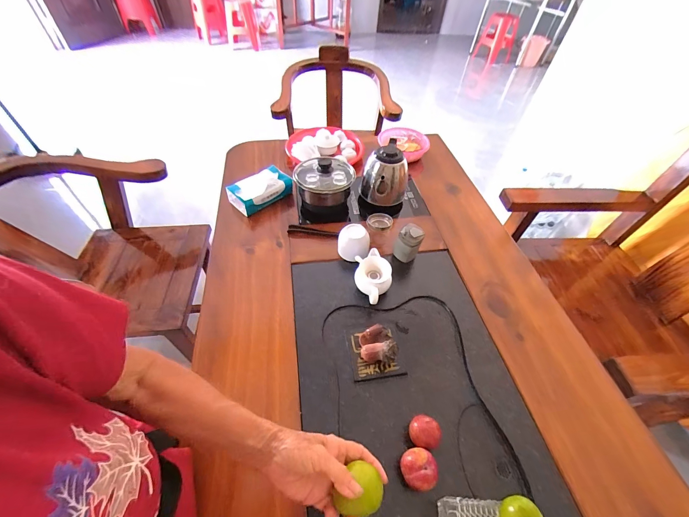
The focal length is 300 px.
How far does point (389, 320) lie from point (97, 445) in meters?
0.487

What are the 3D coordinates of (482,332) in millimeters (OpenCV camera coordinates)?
(282, 151, 603)

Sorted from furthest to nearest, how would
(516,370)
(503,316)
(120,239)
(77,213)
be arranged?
(77,213)
(120,239)
(503,316)
(516,370)

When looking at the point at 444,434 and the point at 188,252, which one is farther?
the point at 188,252

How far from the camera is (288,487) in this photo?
33.3cm

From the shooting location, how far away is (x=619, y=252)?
1.250m

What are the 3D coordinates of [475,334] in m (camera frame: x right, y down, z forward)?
(0.266, 0.155, 0.603)

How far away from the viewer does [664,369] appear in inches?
25.87

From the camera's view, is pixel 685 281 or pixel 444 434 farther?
pixel 685 281

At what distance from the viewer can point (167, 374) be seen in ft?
1.145

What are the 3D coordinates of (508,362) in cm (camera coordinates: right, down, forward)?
(31.5, 20.1, 57.1)

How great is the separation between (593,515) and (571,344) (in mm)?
271

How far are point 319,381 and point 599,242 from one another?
1.379 metres

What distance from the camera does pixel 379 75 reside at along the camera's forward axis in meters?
1.555

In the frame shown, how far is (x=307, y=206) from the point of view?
2.687 feet

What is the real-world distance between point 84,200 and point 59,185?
20.2cm

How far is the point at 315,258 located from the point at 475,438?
480mm

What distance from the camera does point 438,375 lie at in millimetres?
561

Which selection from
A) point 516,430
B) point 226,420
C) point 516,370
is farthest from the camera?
point 516,370

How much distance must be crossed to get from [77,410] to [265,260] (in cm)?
48.6

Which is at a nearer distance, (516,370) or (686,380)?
(516,370)

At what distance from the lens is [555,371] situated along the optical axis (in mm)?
565

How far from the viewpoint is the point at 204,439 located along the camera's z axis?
0.342 metres
